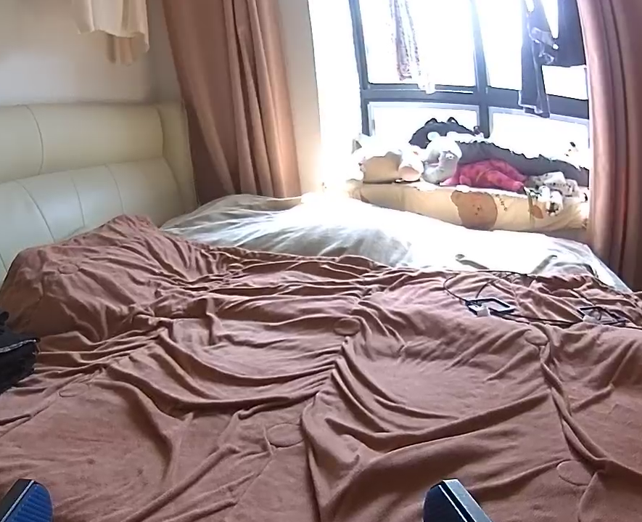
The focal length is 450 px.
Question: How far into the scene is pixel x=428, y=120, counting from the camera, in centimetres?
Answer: 241 cm.

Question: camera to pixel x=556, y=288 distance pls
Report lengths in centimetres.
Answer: 102 cm.

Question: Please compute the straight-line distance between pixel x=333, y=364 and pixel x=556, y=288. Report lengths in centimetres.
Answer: 64 cm.

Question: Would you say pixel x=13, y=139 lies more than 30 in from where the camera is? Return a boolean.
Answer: True

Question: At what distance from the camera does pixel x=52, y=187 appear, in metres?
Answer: 1.29 m.

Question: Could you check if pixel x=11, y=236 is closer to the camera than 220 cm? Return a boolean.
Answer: True

